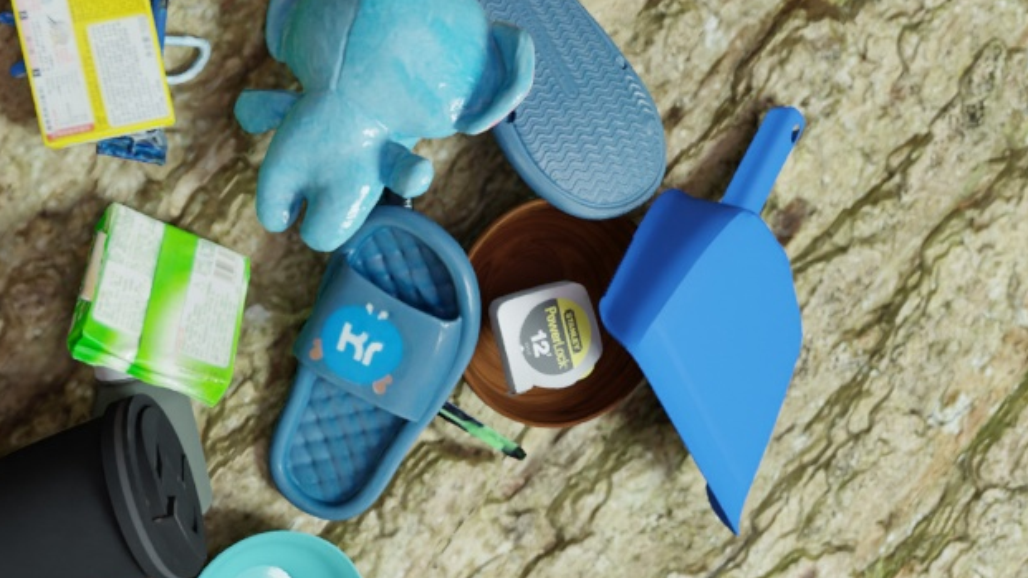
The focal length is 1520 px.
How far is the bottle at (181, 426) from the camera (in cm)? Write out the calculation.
Opposite edges: (93, 369), (208, 472)
Physical size: about 9.3 cm
Apparent size = sqrt((208 - 93)^2 + (472 - 369)^2) = 154 px
Distance from the camera = focal length * physical size / apparent size = 1520 * 9.3 / 154 = 91.8 cm
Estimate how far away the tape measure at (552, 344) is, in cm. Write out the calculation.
Opposite edges: (534, 287), (562, 389)
Physical size: about 6.5 cm
Apparent size = sqrt((562 - 534)^2 + (389 - 287)^2) = 106 px
Distance from the camera = focal length * physical size / apparent size = 1520 * 6.5 / 106 = 93.2 cm
